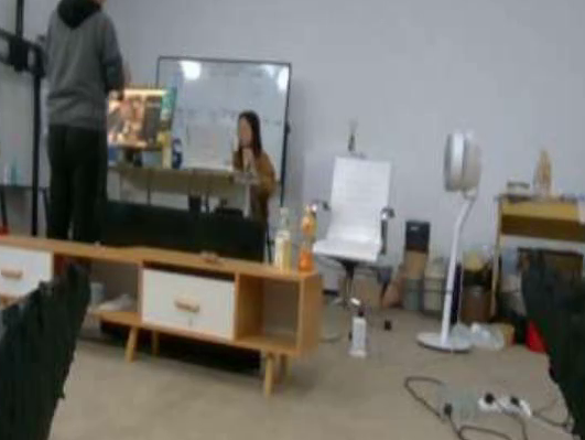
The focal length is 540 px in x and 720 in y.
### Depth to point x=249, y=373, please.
8.0 ft.

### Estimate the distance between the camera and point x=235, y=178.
11.9 ft.

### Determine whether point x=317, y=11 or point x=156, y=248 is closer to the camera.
Point x=156, y=248.

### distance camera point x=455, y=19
16.0 ft.

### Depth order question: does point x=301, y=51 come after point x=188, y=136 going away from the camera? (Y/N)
Y.

